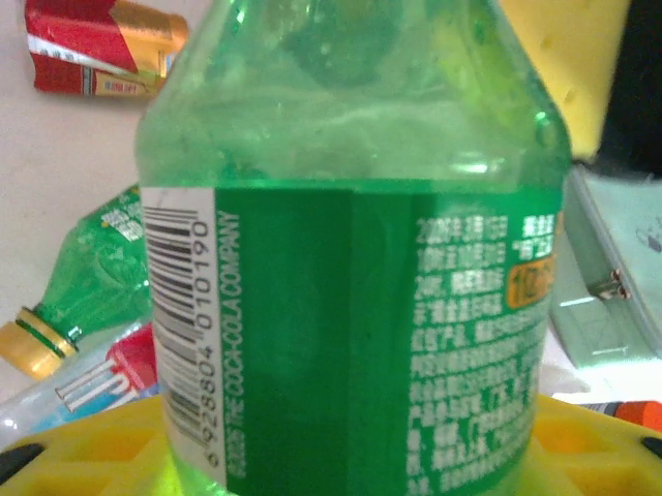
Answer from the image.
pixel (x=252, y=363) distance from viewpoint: 1.9 inches
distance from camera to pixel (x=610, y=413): 10.9 inches
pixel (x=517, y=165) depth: 1.9 inches
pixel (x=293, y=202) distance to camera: 1.8 inches
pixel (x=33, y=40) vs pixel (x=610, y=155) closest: pixel (x=610, y=155)
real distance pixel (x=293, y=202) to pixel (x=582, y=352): 18.1 inches
